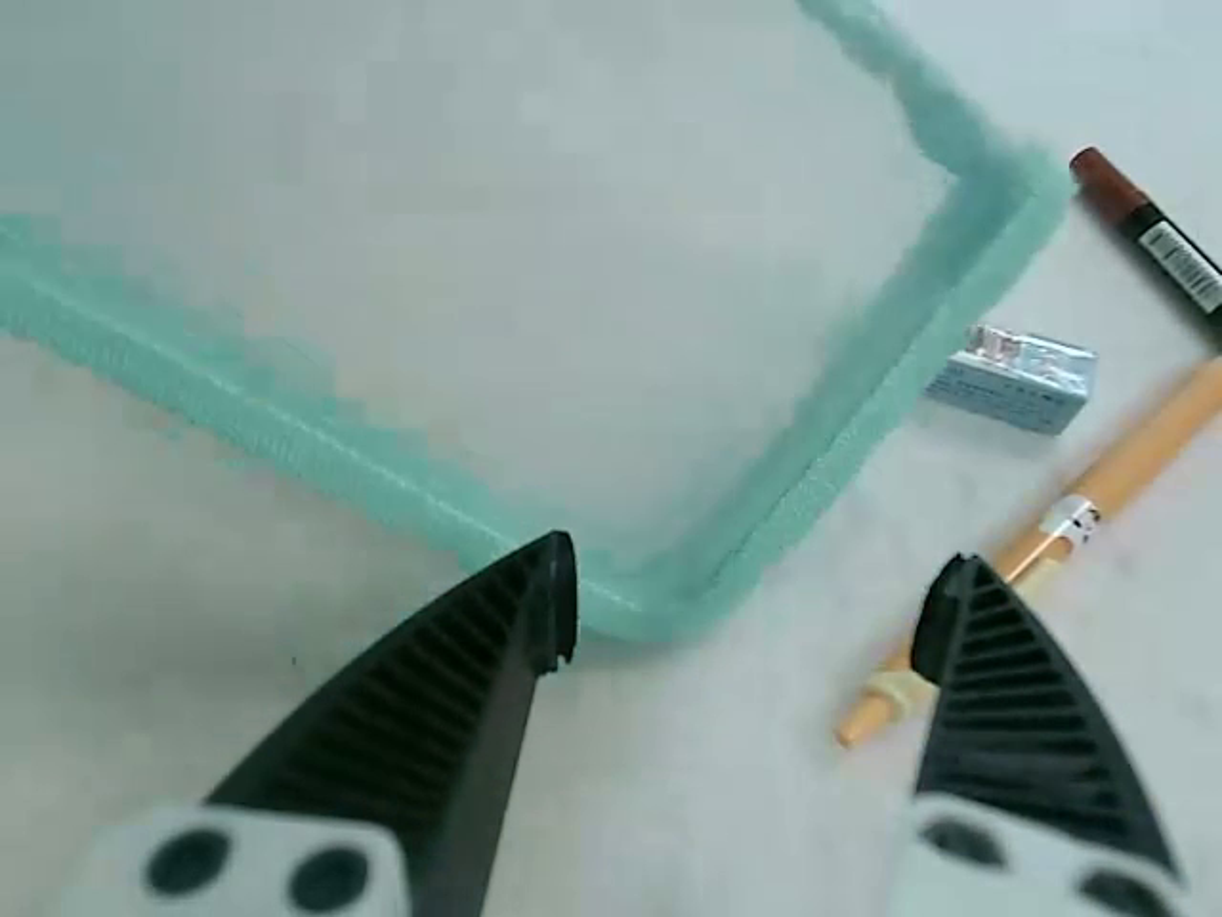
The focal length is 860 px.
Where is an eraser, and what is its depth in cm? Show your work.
Position in the image: (1024, 381)
Endpoints: (1002, 419), (1023, 336)
Size in pixels = √((1023 - 1002)² + (419 - 336)²) = 86 px
Physical size ≈ 1.9 cm
Depth = focal length · physical size / size in pixels = 860 · 1.9 / 86 = 19.0 cm
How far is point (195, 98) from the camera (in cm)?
24.7
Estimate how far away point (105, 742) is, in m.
0.17
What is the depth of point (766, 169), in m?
0.24
